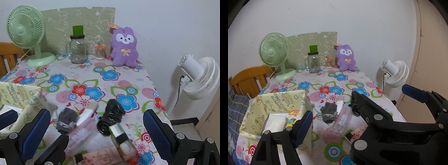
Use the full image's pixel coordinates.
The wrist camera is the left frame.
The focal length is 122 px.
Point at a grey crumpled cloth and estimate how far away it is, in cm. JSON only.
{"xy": [65, 120], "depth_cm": 25.4}
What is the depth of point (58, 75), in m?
0.50
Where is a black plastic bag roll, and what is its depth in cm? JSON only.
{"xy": [111, 116], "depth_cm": 27.7}
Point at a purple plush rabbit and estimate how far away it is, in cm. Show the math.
Position in the image: (124, 46)
Edge pixels: (112, 47), (136, 46)
Span in pixels = √((136 − 112)² + (47 − 46)²) = 24 px
Physical span ≈ 12.0 cm
Depth = focal length × physical span ÷ span in pixels = 122 × 12.0 ÷ 24 = 61.0 cm
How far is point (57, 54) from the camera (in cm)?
72.8
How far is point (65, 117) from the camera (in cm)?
25.6
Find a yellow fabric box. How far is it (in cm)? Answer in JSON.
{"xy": [18, 93], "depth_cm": 27.8}
